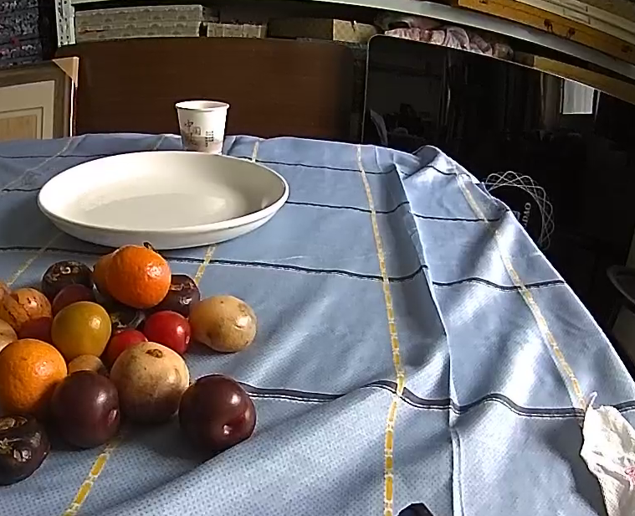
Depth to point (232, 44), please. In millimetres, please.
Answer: roughly 1441 mm
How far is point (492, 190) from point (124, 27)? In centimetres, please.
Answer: roughly 121 cm
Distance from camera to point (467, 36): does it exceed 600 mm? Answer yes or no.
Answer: yes
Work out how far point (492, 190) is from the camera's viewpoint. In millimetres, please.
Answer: roughly 1513 mm
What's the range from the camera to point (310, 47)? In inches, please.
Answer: roughly 57 in
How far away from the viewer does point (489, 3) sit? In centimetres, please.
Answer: roughly 136 cm
